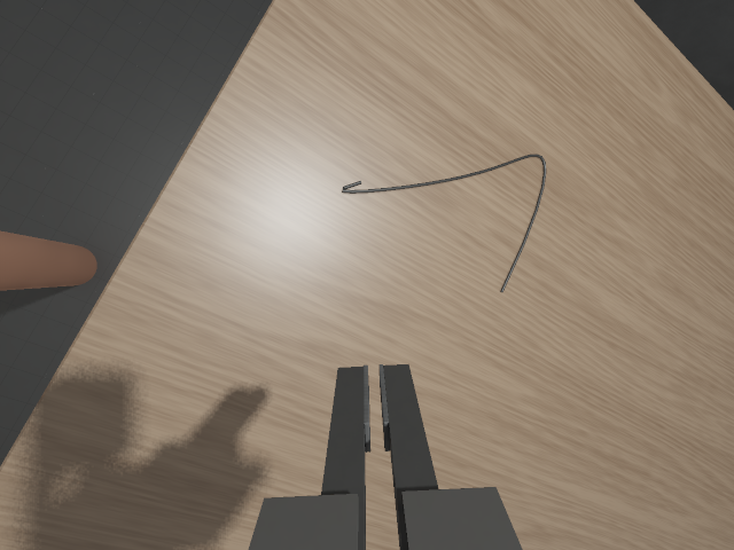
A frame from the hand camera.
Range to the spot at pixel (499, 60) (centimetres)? Approximately 37.5 cm
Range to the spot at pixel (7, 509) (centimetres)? Approximately 23.9 cm
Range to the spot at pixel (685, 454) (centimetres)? Approximately 47.9 cm
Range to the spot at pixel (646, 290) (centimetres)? Approximately 45.2 cm
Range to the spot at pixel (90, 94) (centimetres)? Approximately 81.8 cm
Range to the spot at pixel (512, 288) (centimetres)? Approximately 38.1 cm
